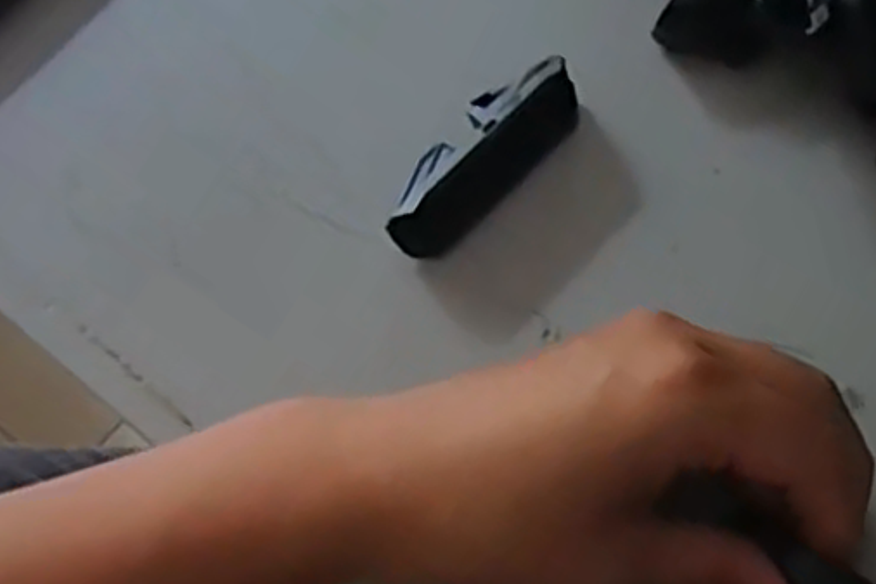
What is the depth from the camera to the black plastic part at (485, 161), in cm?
31.7
